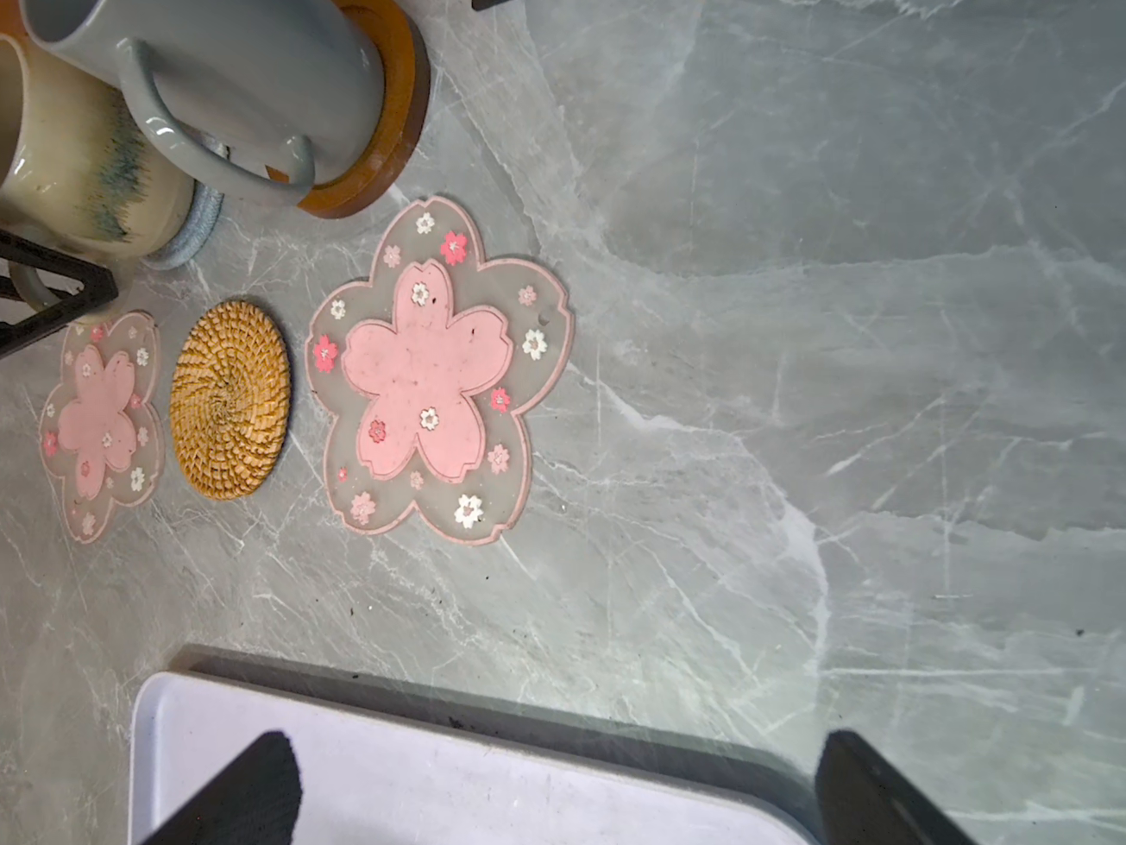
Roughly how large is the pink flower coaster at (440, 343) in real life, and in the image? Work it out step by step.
Real size ≈ 14.2 cm
Edge pixels: (383, 530), (472, 224)
Size in pixels = √((472 − 383)² + (530 − 224)²) = 319 px
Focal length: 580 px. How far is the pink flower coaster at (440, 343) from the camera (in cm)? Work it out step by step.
Distance = focal length × real size / size in pixels = 580 × 14.2 / 319 = 25.8 cm
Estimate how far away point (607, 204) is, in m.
0.24
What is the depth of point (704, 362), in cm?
21.8
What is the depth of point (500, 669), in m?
0.25
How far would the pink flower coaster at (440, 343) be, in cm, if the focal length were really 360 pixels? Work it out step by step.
Distance = focal length × real size / size in pixels = 360 × 14.2 / 319 = 16.0 cm
